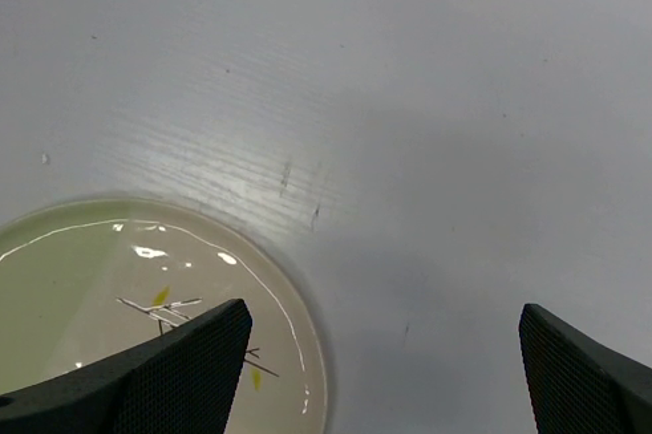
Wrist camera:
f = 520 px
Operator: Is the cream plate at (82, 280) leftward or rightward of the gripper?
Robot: left
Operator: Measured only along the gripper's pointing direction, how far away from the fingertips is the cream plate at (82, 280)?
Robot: 81 millimeters
